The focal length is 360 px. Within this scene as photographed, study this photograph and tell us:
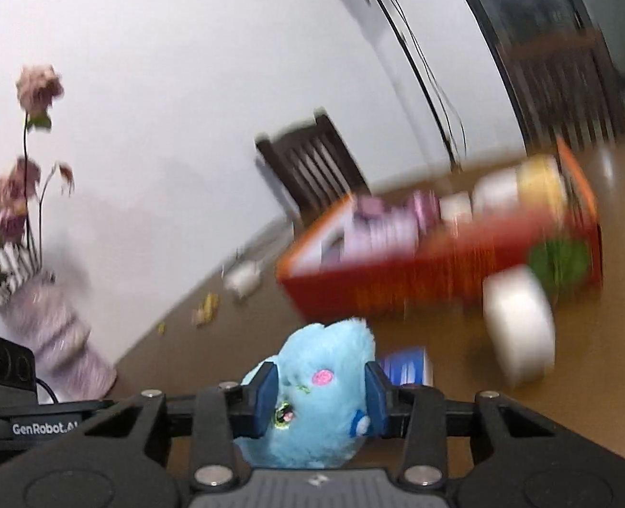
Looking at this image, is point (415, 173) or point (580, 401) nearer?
point (580, 401)

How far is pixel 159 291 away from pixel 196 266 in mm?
117

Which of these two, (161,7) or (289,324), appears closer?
(289,324)

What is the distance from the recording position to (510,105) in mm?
1562

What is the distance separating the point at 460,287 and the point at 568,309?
98 millimetres

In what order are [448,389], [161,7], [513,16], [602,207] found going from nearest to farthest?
[448,389], [602,207], [161,7], [513,16]

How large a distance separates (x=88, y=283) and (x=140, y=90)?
484mm

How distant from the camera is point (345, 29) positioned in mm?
1563

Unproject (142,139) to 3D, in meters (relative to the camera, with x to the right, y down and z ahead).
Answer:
(-0.400, -0.280, 0.750)

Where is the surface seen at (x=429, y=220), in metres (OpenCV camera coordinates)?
(0.153, -0.046, 0.448)

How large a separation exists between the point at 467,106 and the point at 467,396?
185.0 cm

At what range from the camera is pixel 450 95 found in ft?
5.50

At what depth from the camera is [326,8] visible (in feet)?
4.82

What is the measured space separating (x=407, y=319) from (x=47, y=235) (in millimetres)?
667

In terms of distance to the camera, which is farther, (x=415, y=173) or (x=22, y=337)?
(x=415, y=173)

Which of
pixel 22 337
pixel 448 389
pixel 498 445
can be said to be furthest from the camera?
pixel 22 337

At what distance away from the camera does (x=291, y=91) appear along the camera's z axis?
3.881 ft

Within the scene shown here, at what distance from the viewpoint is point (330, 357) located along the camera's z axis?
0.15 m

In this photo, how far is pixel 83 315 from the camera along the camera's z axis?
0.60 m

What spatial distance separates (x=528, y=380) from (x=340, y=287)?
0.20 m

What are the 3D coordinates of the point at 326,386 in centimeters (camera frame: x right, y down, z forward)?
(0.5, 5.3, 13.7)

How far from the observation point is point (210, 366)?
432 millimetres

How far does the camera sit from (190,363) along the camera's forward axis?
0.47 metres
